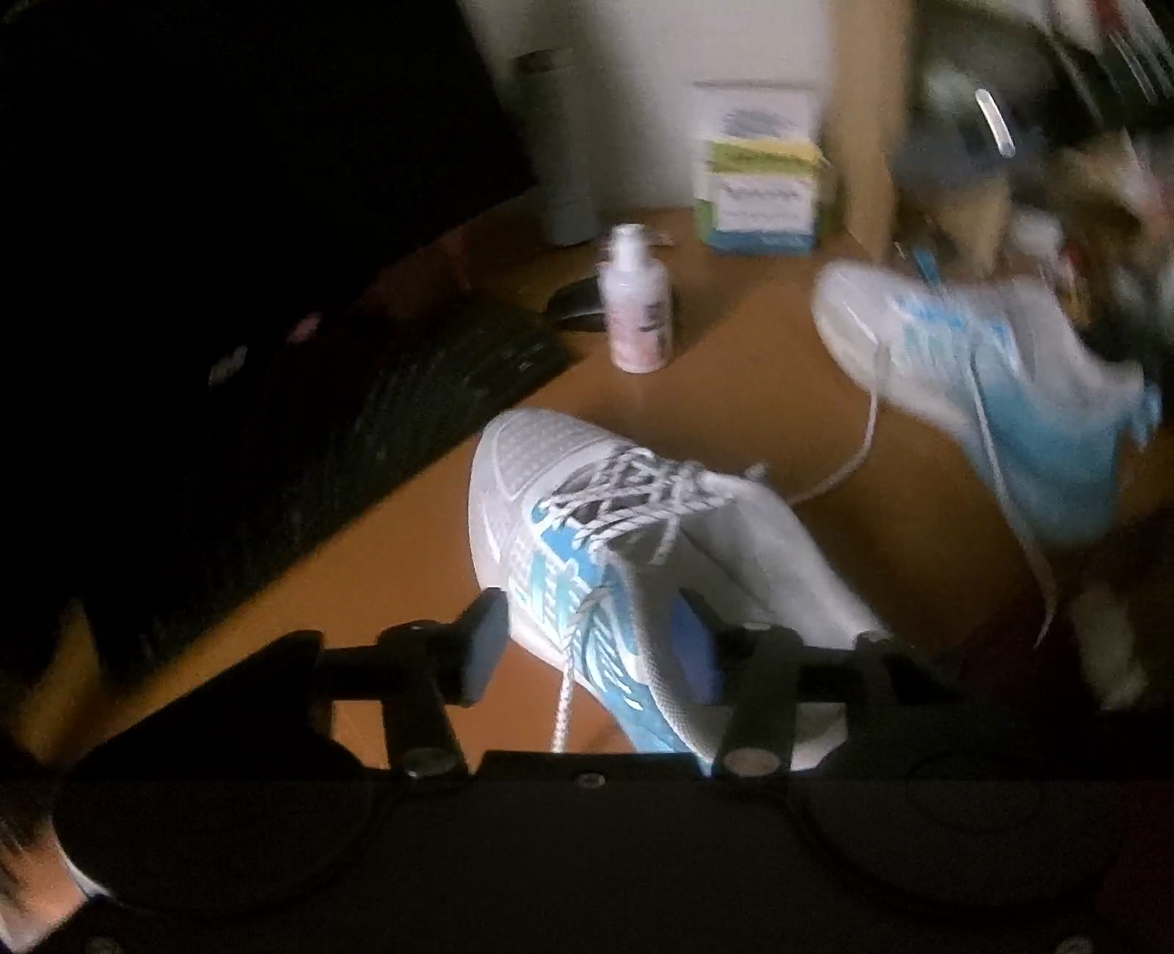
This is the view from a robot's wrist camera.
Can you tell me whether the box at [756, 160] or the shoe at [593, 531] is closer to the camera?
=> shoe
Does the width of the white bottle at [633, 282] exceed 30 mm?
=> yes
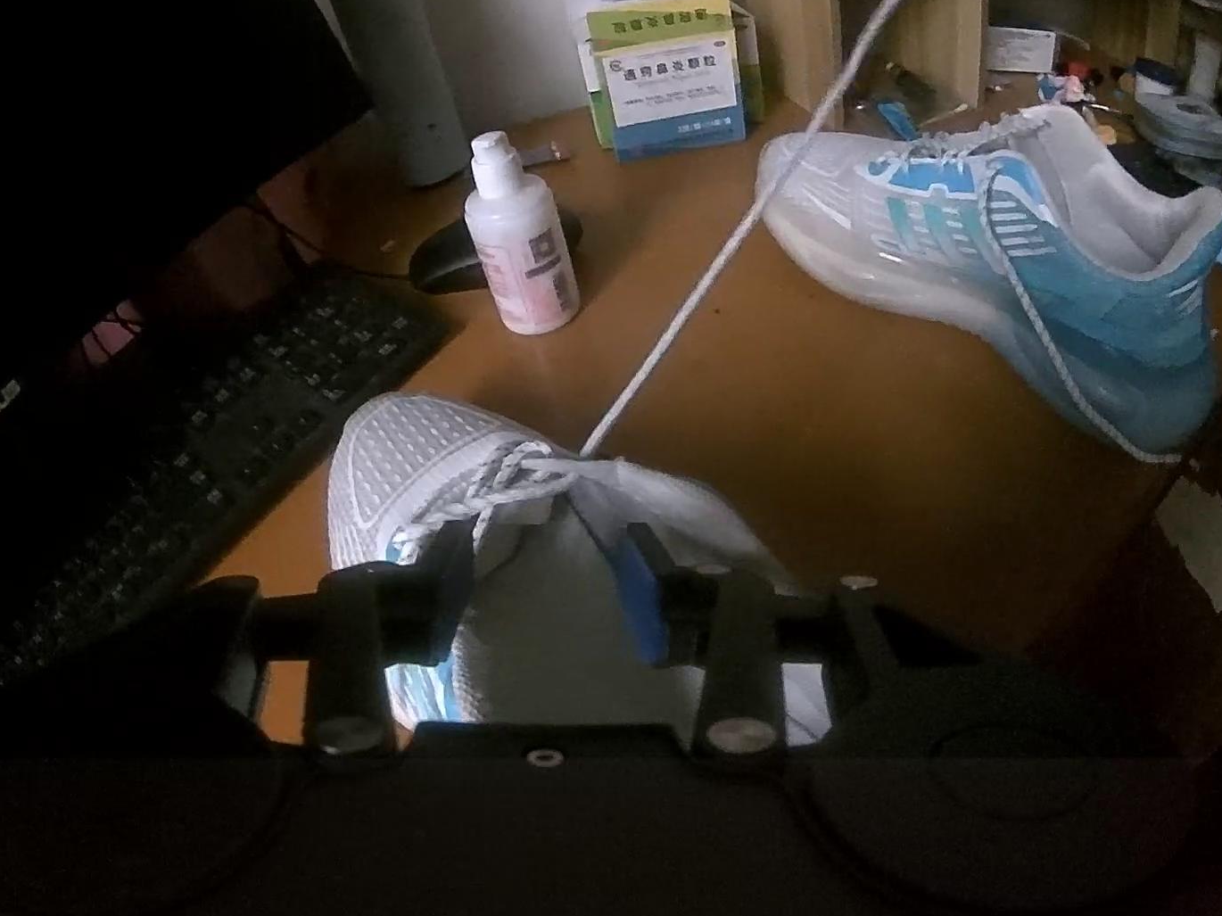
Can you tell me whether the shoe at [1014, 234] or the small bottle at [514, 221] is closer to the camera?
=> shoe
Does the width of the small bottle at [514, 221] exceed 22 mm?
=> yes
